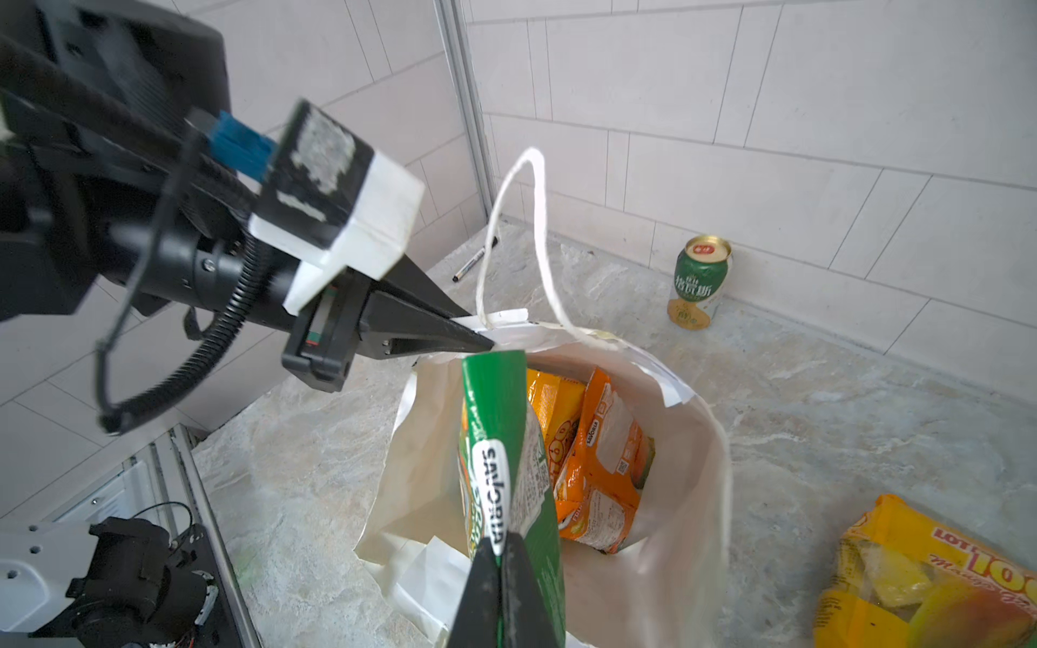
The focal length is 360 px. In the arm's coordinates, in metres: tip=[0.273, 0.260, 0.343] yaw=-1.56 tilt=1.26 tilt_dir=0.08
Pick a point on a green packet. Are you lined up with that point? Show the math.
Green packet: at (505, 480)
Where the gripper would land, going straight down: (495, 556)
Offset right in the image: about 0.006 m
Offset up in the image: about 0.010 m
Image right, in the arm's axes = (cos(yaw), sin(yaw)) = (cos(-1.56), sin(-1.56)) = (0.011, -1.000)
Image up, in the arm's axes = (-sin(yaw), cos(yaw)) = (1.000, 0.011)
Move = offset right * image right + offset up * image up = 0.006 * (0.011, -1.000) + 0.010 * (1.000, 0.011) = (0.010, -0.006) m
Target = tip + move = (0.273, 0.260) + (0.010, -0.006) = (0.283, 0.254) m
Distance to move = sqrt(0.010^2 + (-0.006)^2) = 0.012 m
Lined up (within 0.02 m)? 0.012 < 0.02, so yes
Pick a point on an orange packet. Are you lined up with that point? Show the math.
Orange packet: at (610, 457)
Where the gripper would land, going straight down: (495, 556)
Offset right in the image: about 0.069 m
Offset up in the image: about 0.151 m
Image right, in the arm's axes = (cos(yaw), sin(yaw)) = (cos(-1.56), sin(-1.56)) = (0.011, -1.000)
Image up, in the arm's axes = (-sin(yaw), cos(yaw)) = (1.000, 0.011)
Move = offset right * image right + offset up * image up = 0.069 * (0.011, -1.000) + 0.151 * (1.000, 0.011) = (0.152, -0.067) m
Target = tip + move = (0.273, 0.260) + (0.152, -0.067) = (0.425, 0.193) m
Distance to move = sqrt(0.152^2 + (-0.067)^2) = 0.166 m
Lined up (within 0.02 m)? 0.166 >= 0.02, so no
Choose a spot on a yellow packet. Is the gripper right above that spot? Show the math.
Yellow packet: at (920, 590)
Where the gripper would land, going straight down: (495, 556)
Offset right in the image: about 0.274 m
Offset up in the image: about 0.040 m (as if seen from straight overhead; perspective puts the point's pixel below the landing spot)
Image right, in the arm's axes = (cos(yaw), sin(yaw)) = (cos(-1.56), sin(-1.56)) = (0.011, -1.000)
Image up, in the arm's axes = (-sin(yaw), cos(yaw)) = (1.000, 0.011)
Move = offset right * image right + offset up * image up = 0.274 * (0.011, -1.000) + 0.040 * (1.000, 0.011) = (0.043, -0.274) m
Target = tip + move = (0.273, 0.260) + (0.043, -0.274) = (0.316, -0.014) m
Distance to move = sqrt(0.043^2 + (-0.274)^2) = 0.277 m
Lined up (within 0.02 m)? 0.277 >= 0.02, so no
